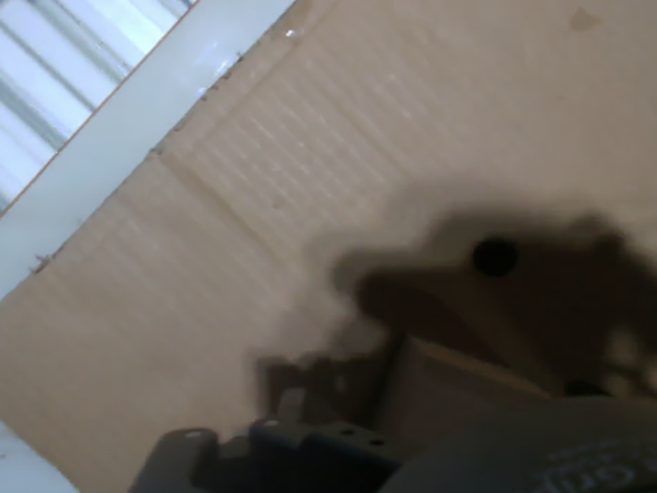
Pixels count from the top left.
Q1. What's the range from the camera to the light-tan block seen at (471, 386)? Tell me briefly.
A1. Somewhere near 10 in.

Q2. What distance is the cardboard seen at (292, 137) from the camera at? Tell me briefly.
A2. 12 in or so.

Q3. Distance of the surface at (256, 33) from the lens? Tell me briefly.
A3. Roughly 12 in from the viewpoint.

Q4. Distance of the surface at (37, 95) from the lens? Tell me briefly.
A4. Approximately 12 in.

Q5. Next, the distance between the cardboard seen at (292, 137) and the light-tan block seen at (471, 386). Tell me briefly.
A5. Estimated: 6 in.

Q6. Give the 3D distance separating the surface at (305, 66) and the surface at (167, 128). Tell me briefly.
A6. approx 3 in

